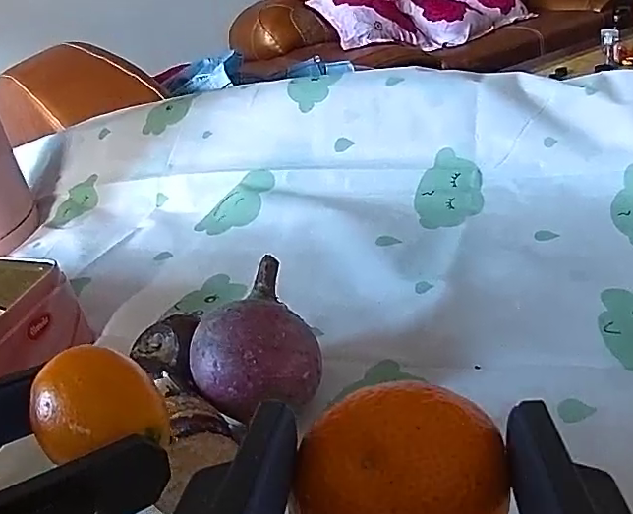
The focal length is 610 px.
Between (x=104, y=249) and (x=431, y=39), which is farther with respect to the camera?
(x=431, y=39)

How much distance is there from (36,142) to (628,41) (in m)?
2.053

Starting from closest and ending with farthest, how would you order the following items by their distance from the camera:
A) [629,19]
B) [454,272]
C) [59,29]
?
[454,272], [59,29], [629,19]

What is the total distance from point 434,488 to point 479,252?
219 mm

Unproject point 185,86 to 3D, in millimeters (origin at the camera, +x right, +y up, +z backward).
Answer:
(-350, 440, -1512)

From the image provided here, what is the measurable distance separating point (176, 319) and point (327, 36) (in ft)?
7.950

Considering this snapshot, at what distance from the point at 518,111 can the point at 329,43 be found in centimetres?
225.4

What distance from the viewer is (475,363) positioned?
9.19 inches

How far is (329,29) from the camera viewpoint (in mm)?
2482

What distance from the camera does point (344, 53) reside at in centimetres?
224.9

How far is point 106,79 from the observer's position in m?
1.387

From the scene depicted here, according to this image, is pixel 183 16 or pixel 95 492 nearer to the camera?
pixel 95 492

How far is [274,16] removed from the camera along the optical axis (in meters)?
2.533

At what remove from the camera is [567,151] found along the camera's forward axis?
0.336 meters

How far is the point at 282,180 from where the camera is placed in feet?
1.361

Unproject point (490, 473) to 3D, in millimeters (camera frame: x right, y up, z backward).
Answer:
(32, -41, -105)

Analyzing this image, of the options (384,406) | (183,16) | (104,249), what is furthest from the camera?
(183,16)

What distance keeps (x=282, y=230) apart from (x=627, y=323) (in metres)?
0.213

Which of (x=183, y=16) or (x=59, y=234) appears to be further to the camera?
(x=183, y=16)

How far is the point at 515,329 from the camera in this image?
0.803 feet

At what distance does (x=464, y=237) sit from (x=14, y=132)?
4.933 feet

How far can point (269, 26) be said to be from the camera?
252.2cm

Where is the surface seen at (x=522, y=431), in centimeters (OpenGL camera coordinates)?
(3.7, -3.2, -10.3)
